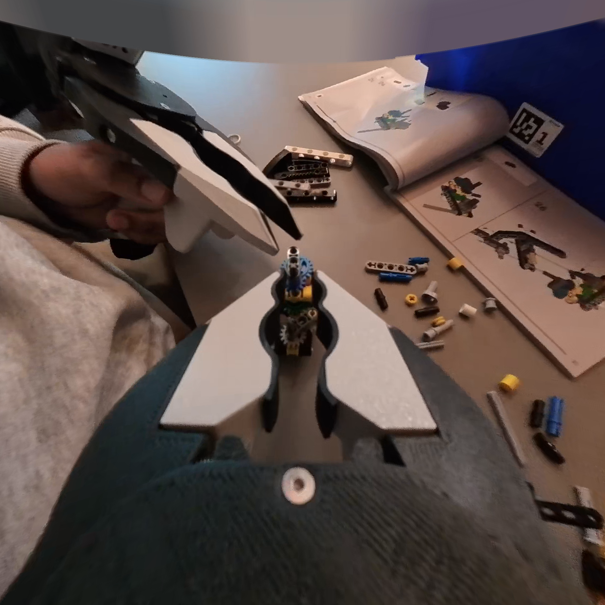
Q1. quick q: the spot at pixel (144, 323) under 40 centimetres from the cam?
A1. Yep.

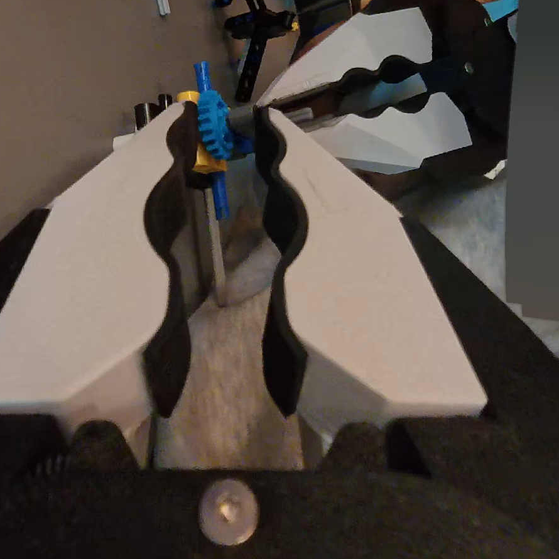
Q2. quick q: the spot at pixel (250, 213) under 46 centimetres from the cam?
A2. Yep.

